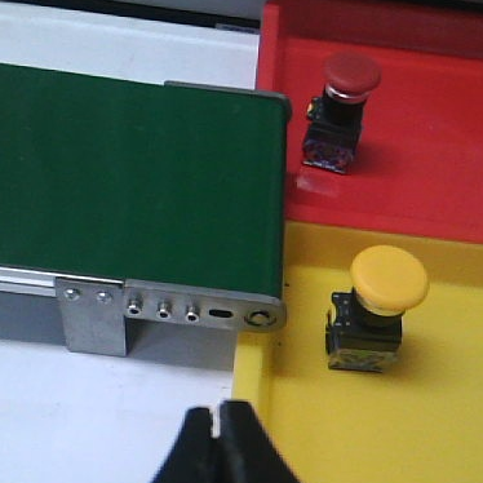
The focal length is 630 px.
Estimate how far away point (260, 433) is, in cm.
10.0
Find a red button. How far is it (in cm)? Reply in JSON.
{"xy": [353, 75], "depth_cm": 40.1}
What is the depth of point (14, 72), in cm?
38.6
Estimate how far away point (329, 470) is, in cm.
32.8
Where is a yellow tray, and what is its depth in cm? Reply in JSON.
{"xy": [470, 462], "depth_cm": 33.5}
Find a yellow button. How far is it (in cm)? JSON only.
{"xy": [390, 282], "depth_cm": 30.7}
